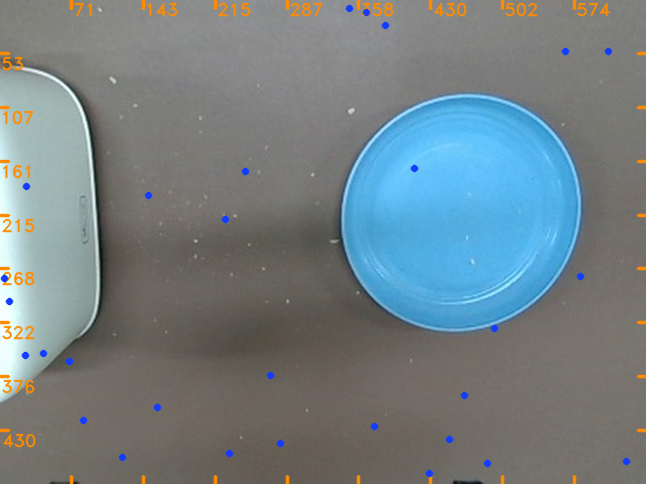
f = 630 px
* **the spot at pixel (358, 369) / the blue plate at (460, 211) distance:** 17 cm
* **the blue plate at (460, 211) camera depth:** 54 cm
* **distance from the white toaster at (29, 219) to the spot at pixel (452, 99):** 32 cm
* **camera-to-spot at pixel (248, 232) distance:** 54 cm
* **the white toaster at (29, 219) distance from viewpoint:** 40 cm
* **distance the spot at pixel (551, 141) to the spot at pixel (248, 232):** 26 cm
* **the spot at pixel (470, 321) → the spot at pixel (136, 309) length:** 29 cm
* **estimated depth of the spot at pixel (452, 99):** 50 cm
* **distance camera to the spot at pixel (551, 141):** 51 cm
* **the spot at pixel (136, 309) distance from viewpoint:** 55 cm
